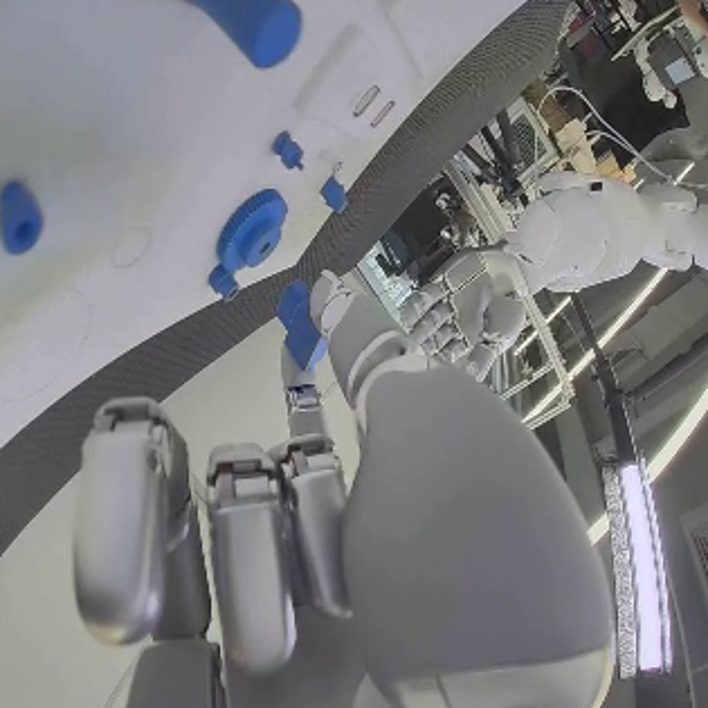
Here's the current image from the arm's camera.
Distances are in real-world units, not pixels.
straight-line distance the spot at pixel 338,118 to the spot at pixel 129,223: 15 cm
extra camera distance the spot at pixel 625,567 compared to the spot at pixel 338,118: 20 cm
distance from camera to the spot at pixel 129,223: 13 cm
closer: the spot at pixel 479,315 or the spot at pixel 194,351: The spot at pixel 479,315
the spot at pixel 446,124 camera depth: 41 cm
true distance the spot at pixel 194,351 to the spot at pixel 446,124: 43 cm
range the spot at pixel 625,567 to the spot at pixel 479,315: 59 cm
